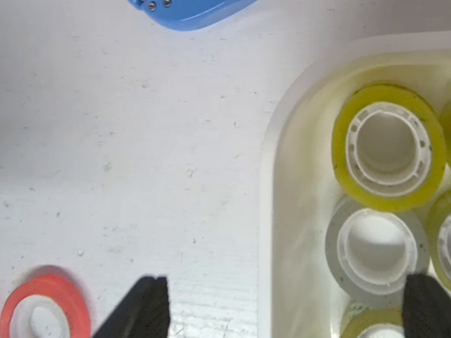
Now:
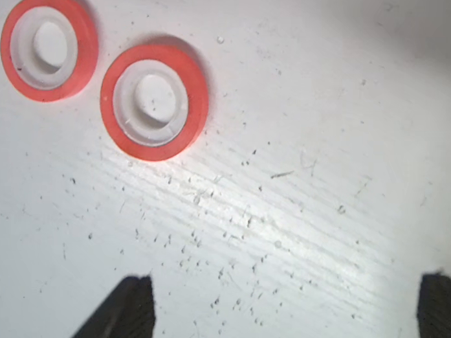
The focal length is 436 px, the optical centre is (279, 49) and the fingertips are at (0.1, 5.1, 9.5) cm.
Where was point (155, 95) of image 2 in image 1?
[46, 322]
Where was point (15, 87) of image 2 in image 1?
out of view
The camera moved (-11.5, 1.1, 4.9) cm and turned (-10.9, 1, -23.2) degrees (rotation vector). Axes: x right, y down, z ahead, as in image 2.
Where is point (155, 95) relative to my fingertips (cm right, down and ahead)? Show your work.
Match in image 1: (46, 322)
Lens distortion: small
Without the rotation = (46, 322) rotated by (10.9, -1, 23.2) degrees = (-14, 118)
Shift in x = -14 - 155 = -169 px
Pixels from centre = -14 - 279 = -293 px
Depth = (focal length * move right - pixels from centre * move ahead) / shift = (436 * (-11.5) - (-293) * 4.9) / (-169) = (-5014 - (-1435.7)) / (-169) = -3578.3 / (-169) = 21.2 cm
Right of the camera = (x - centre x) * depth / focal length = (155 - 279) * 21.2 / 436 = -6.0 cm
Down from the camera = (y - centre y) * depth / focal length = (95 - 49) * 21.2 / 436 = 2.2 cm
Offset = (right, down, depth) - fingertips = (-6.0, 2.2, 21.2) - (0.1, 5.1, 9.5) = (-6.1, -2.9, 11.7) cm
Between the fingers? no
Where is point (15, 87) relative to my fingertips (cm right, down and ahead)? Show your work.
Match in image 1: out of view, so can't triangulate
Estimated depth: about 22.3 cm
Right of the camera = (x - centre x) * depth / focal length = (15 - 279) * 22.3 / 436 = -13.5 cm
Down from the camera = (y - centre y) * depth / focal length = (87 - 49) * 22.3 / 436 = 1.9 cm
Offset = (right, down, depth) - fingertips = (-13.5, 1.9, 22.3) - (0.1, 5.1, 9.5) = (-13.6, -3.2, 12.8) cm
Between the fingers? no
